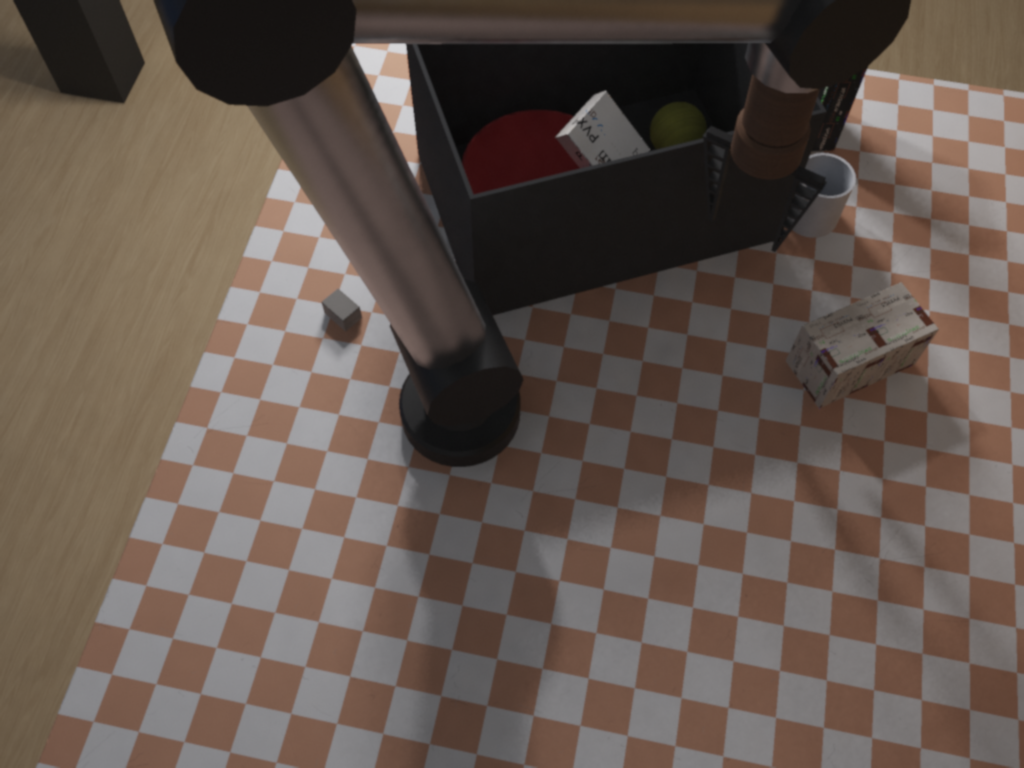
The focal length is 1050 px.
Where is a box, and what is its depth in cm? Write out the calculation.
Location: (860, 344)
Opposite edges: (795, 374), (926, 314)
Size in pixels = sqrt((926 - 795)**2 + (374 - 314)**2) = 144 px
True size ~ 15.0 cm
Depth = focal length * true size / size in pixels = 1050 * 15.0 / 144 = 109.4 cm
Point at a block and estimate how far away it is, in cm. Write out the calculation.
Location: (341, 309)
Opposite edges: (327, 297), (356, 322)
Size in pixels = sqrt((356 - 327)**2 + (322 - 297)**2) = 38 px
True size ~ 4.4 cm
Depth = focal length * true size / size in pixels = 1050 * 4.4 / 38 = 121.6 cm
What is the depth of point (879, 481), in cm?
111.4
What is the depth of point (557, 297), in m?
1.221
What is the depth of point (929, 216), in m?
1.283
